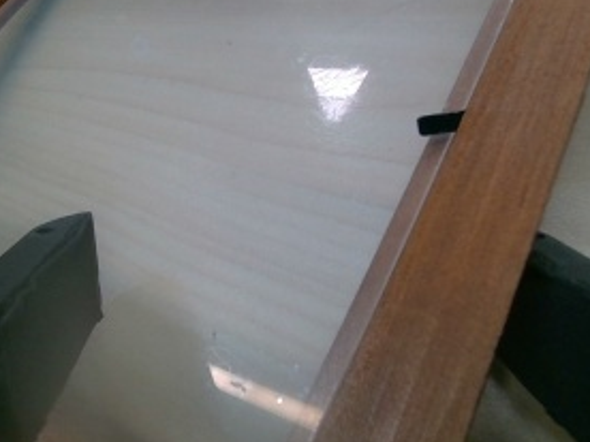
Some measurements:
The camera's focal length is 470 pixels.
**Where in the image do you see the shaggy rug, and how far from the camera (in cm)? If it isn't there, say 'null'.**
null

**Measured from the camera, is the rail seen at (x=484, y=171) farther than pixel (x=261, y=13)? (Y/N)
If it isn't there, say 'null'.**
N.

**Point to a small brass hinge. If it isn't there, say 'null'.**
null

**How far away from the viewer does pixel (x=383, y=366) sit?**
7.0 cm.

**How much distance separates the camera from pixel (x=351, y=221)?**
12.6 cm.

